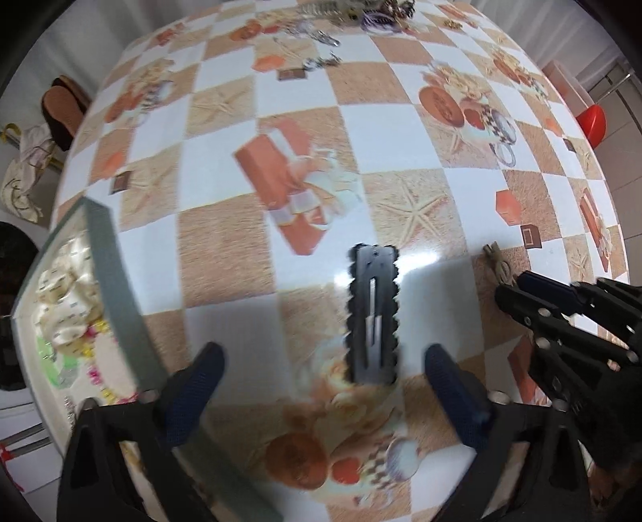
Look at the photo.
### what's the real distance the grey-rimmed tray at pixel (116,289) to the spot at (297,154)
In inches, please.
6.1 inches

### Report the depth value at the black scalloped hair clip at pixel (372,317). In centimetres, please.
13.7 centimetres

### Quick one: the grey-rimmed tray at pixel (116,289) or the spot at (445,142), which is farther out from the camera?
the spot at (445,142)

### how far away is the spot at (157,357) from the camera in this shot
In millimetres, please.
134 millimetres

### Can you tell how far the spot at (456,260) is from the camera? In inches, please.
5.7 inches

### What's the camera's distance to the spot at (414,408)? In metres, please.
0.134 metres

